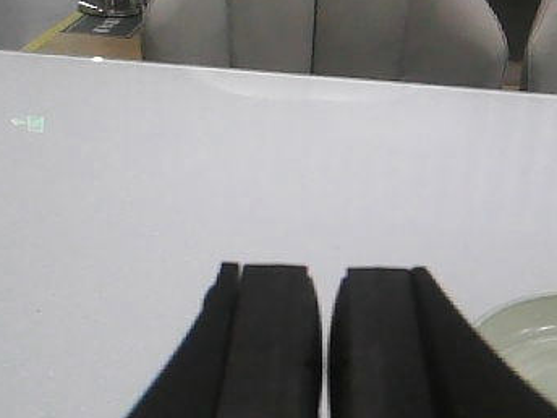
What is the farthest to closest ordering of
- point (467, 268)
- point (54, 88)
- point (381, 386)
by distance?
point (54, 88) > point (467, 268) > point (381, 386)

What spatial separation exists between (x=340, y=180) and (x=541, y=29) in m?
0.572

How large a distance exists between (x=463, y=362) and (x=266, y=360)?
0.87 inches

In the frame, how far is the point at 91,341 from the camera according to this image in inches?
16.90

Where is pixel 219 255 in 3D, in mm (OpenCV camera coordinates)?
(-37, 29, 514)

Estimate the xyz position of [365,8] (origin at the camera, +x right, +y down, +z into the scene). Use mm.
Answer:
(123, -285, 1109)

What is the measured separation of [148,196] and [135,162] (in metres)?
0.062

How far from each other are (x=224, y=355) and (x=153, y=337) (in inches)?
13.78

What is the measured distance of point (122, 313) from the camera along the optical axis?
0.452m

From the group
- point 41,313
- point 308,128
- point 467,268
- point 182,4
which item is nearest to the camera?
point 41,313

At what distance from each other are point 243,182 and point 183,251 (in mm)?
113

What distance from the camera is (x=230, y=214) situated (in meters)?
0.564

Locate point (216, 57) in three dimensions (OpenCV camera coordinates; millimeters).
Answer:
(-85, -205, 1068)

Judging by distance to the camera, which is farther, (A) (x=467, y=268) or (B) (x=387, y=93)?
(B) (x=387, y=93)

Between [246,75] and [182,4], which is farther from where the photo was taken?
[182,4]

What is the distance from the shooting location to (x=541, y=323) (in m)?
0.427

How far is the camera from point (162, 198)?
22.79 inches

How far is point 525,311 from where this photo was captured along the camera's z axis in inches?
16.76

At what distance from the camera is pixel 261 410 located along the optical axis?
8.4 centimetres

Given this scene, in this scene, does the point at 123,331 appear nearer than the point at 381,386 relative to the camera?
No

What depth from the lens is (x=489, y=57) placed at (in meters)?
1.030

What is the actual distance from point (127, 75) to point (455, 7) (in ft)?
1.569

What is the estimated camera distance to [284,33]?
1.123 meters
